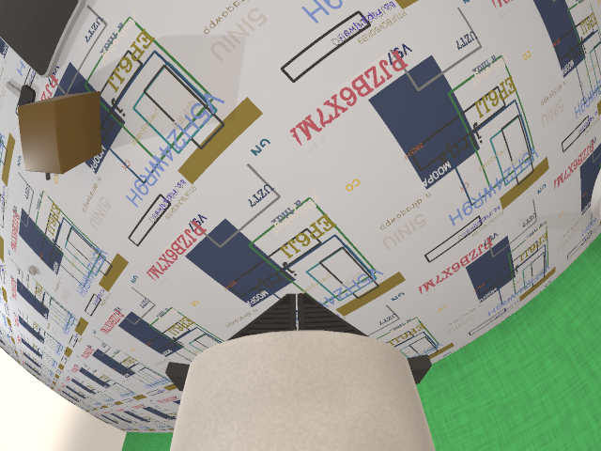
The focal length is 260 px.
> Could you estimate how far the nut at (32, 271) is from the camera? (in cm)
20.7cm
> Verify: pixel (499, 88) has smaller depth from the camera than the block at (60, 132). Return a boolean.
false
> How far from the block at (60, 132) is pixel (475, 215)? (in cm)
30.2cm
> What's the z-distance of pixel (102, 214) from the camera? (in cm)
17.6cm
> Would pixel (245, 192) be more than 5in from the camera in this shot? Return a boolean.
true
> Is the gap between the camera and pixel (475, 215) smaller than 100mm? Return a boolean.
false
